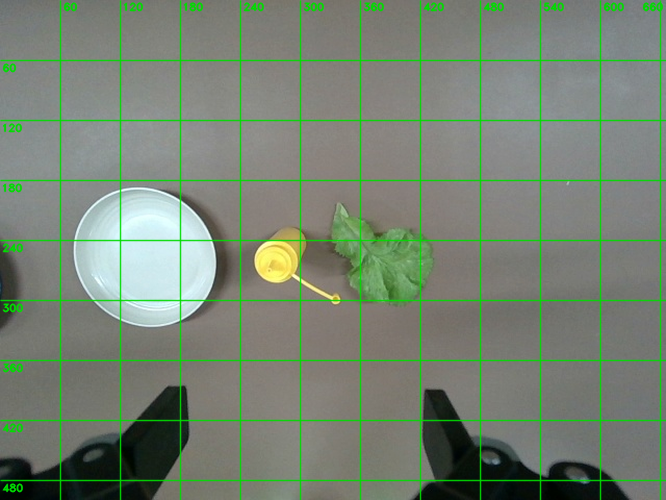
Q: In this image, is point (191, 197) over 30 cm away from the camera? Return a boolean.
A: true
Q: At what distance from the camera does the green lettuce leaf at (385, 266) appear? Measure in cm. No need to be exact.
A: 56
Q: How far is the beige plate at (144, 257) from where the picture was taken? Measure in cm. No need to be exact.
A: 58
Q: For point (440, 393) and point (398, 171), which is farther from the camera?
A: point (398, 171)
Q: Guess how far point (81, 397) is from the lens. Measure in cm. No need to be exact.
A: 62
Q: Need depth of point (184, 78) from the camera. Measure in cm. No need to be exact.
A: 53
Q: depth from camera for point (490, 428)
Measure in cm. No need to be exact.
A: 63
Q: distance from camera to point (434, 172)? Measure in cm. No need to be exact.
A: 56
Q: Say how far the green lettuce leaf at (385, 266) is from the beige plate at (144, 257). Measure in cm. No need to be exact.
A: 34
